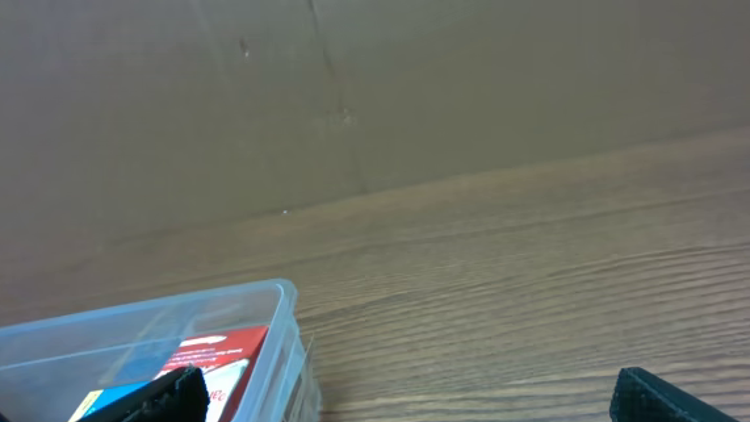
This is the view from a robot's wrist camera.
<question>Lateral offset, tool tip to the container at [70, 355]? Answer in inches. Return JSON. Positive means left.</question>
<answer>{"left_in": 10.1}</answer>
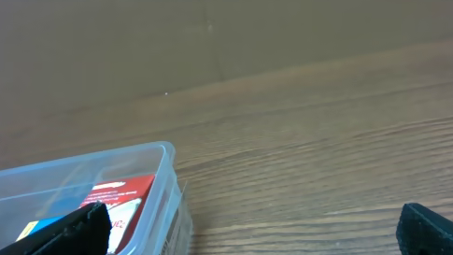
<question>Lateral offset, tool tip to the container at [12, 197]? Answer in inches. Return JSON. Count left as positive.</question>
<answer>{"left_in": 10.2}</answer>
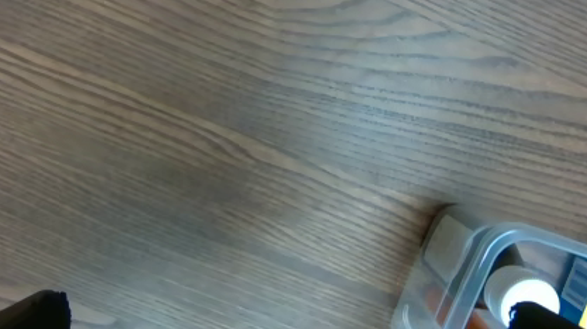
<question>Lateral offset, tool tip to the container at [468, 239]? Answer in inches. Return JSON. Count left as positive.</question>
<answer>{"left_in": -4.1}</answer>
